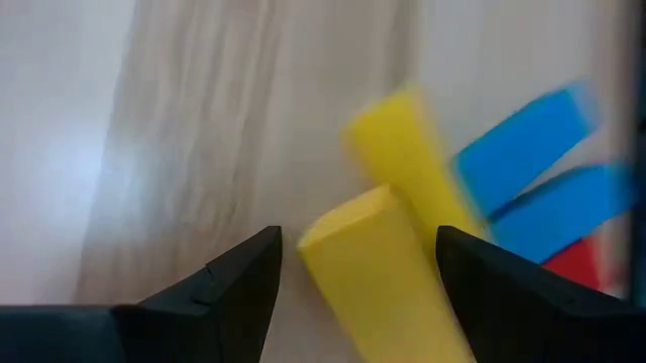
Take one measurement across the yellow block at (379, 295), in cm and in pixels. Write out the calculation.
True size ~ 2.9 cm
Edges: (337, 317), (431, 270)
Apparent size = sqrt((431 - 337)**2 + (317 - 270)**2) = 105 px
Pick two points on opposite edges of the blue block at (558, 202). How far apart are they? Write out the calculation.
True size ~ 2.6 cm
Edges: (546, 182), (579, 237)
Apparent size = sqrt((579 - 546)**2 + (237 - 182)**2) = 64 px
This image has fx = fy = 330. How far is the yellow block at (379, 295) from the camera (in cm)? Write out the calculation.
Distance = focal length * true size / apparent size = 330 * 2.9 / 105 = 9.1 cm
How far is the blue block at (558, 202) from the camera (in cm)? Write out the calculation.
Distance = focal length * true size / apparent size = 330 * 2.6 / 64 = 13.4 cm
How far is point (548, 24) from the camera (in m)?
0.146
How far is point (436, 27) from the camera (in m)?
0.127
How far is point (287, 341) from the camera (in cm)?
10.8
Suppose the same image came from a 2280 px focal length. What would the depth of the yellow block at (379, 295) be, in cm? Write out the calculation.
Distance = focal length * true size / apparent size = 2280 * 2.9 / 105 = 63.0 cm
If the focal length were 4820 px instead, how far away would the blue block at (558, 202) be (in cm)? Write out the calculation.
Distance = focal length * true size / apparent size = 4820 * 2.6 / 64 = 195.8 cm
